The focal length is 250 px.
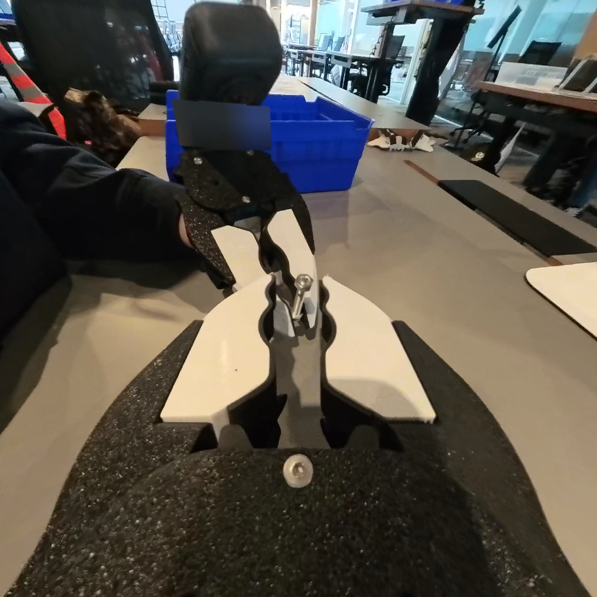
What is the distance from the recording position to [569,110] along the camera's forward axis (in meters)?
1.31

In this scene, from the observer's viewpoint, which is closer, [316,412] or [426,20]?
[316,412]

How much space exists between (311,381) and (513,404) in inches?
5.95

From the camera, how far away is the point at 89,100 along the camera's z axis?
0.86 meters

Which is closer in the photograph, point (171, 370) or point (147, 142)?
point (171, 370)

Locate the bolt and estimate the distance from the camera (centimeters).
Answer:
(298, 300), 16.0 centimeters

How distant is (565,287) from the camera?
0.28 metres

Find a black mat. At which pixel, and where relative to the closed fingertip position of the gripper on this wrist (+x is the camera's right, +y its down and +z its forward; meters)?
(516, 223), offset (0.346, -0.110, 0.254)

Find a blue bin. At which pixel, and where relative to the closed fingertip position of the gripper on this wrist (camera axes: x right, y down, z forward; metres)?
(323, 155), offset (0.037, -0.205, 0.233)

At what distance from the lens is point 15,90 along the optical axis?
169.4 cm

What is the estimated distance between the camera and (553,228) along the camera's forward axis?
1.290 feet

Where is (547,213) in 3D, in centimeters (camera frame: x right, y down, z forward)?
(43.3, -14.8, 43.6)

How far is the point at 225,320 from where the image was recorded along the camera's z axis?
9.4cm

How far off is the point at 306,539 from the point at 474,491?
34 mm

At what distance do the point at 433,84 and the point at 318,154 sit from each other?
135.57 inches

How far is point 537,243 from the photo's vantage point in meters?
0.36

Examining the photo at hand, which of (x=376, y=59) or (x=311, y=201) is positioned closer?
(x=311, y=201)

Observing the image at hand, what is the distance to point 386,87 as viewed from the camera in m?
3.81

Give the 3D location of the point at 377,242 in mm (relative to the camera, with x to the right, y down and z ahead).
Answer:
(104, -74, 330)

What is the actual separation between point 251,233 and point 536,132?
5060 millimetres
